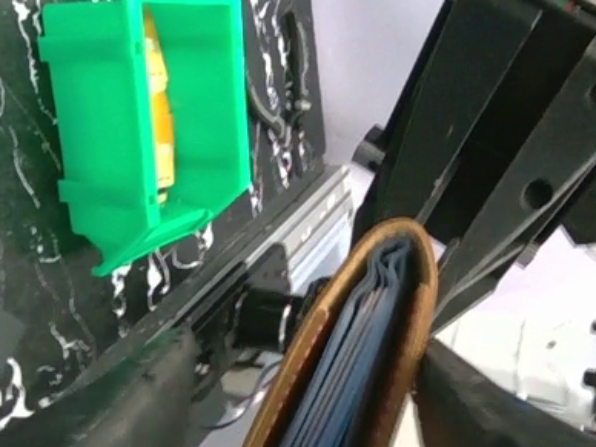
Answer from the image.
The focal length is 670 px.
Camera-to-spot at column 28, row 106 range?
1. 19cm
2. 42cm
3. 9cm
4. 91cm
2

Is the spot at column 63, row 143 less than 33cm out from the lens?
1. No
2. Yes
1

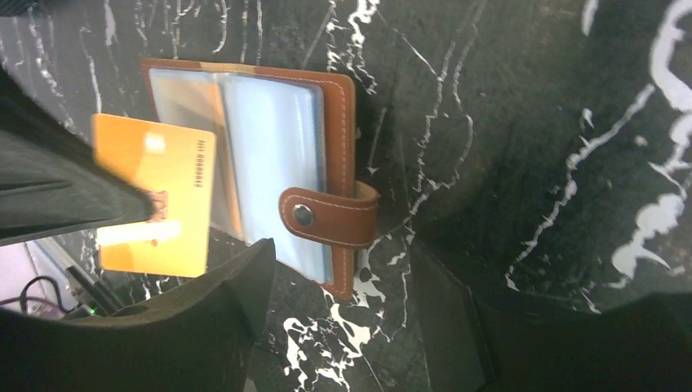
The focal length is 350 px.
Camera-to-spot at column 299, row 289 range?
1. 15cm
2. 11cm
3. 21cm
3

Is the spot at column 434, row 138 less than 20cm out from the lens?
1. No
2. Yes
2

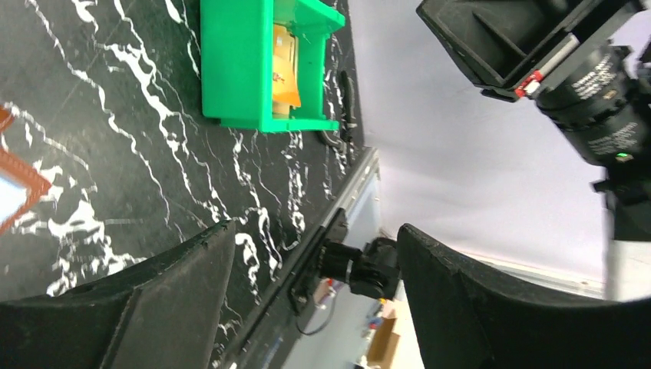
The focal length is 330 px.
Camera-to-spot at column 168, row 155 range?
1. 13cm
2. 28cm
2

Is the spot at column 291, row 58 less than 50cm out from the lens?
1. No
2. Yes
2

